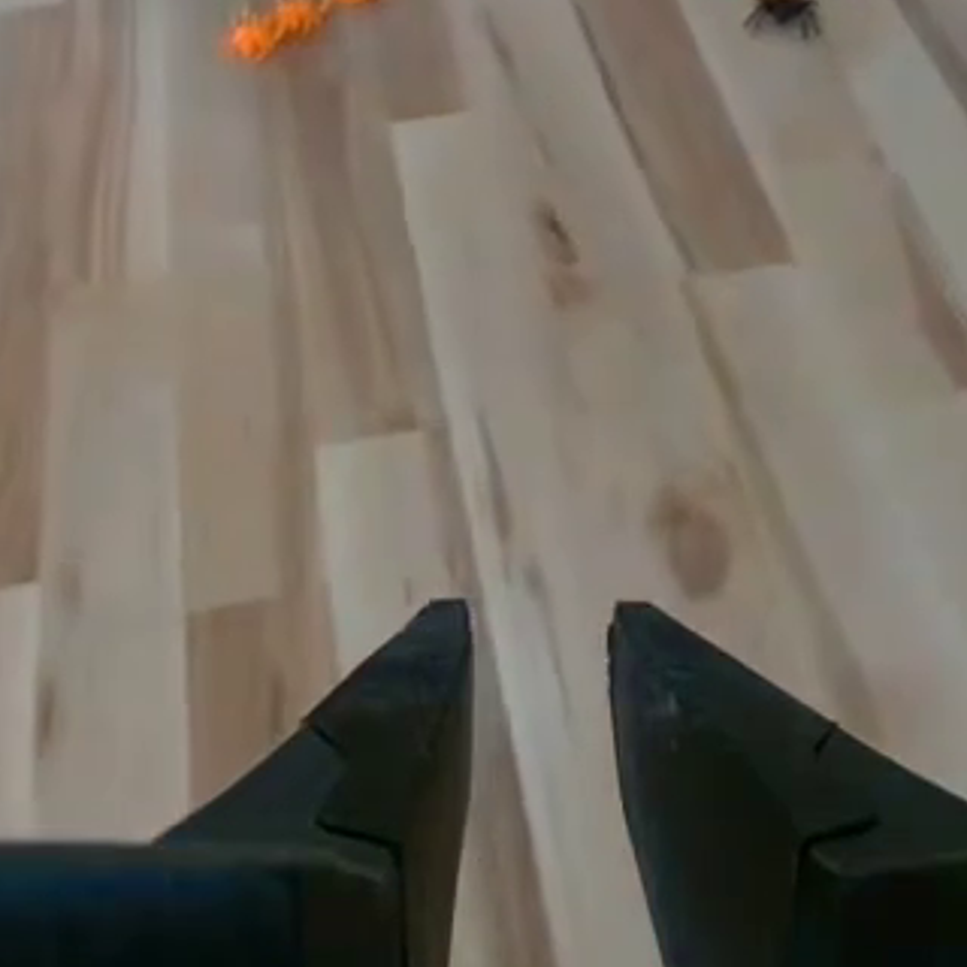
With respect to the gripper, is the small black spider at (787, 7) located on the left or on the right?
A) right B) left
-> A
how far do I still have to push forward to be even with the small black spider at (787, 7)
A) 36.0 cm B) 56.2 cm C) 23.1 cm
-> A
